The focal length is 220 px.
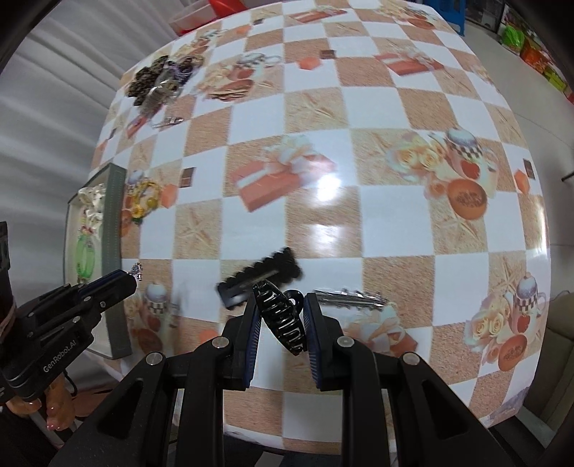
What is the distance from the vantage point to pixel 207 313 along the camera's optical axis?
0.210 m

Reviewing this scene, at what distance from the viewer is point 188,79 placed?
0.897 ft

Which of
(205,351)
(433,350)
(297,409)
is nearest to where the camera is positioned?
(205,351)

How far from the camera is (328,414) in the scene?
6.34 inches

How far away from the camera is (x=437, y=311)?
152 mm

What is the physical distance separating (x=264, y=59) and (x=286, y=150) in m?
0.177

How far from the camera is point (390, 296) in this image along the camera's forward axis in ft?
0.547

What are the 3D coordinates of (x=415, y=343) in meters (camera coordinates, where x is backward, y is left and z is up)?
(-0.153, -0.118, -0.086)

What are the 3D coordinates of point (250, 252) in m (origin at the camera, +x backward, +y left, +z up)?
(-0.205, 0.029, -0.007)

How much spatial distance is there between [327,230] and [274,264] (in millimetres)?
55

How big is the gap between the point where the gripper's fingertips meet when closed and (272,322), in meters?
0.022

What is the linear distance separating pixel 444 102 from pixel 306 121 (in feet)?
0.574

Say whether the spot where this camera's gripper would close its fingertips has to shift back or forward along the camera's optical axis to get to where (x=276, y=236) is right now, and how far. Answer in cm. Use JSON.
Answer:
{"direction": "forward", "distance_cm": 7.1}

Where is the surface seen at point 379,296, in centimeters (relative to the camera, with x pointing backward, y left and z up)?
(-16.9, -8.3, -4.3)

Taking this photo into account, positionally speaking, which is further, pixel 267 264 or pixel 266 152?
pixel 266 152

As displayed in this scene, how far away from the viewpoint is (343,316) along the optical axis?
17.5 centimetres

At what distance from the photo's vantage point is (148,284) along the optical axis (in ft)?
0.785

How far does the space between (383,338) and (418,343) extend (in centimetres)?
3.6

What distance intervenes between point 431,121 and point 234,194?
23.0cm

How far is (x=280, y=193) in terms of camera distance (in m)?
0.204

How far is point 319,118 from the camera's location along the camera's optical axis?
20.2cm

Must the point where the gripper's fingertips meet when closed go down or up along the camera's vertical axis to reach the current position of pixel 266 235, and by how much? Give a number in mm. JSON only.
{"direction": "up", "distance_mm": 46}

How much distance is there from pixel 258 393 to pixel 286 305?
139mm

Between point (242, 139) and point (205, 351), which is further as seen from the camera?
point (242, 139)

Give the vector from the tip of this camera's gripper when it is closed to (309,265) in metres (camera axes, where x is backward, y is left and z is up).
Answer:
(-0.059, -0.024, 0.019)

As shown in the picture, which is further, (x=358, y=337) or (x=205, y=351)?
(x=358, y=337)

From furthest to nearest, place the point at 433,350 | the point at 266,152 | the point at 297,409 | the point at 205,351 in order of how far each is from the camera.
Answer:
the point at 266,152, the point at 297,409, the point at 433,350, the point at 205,351
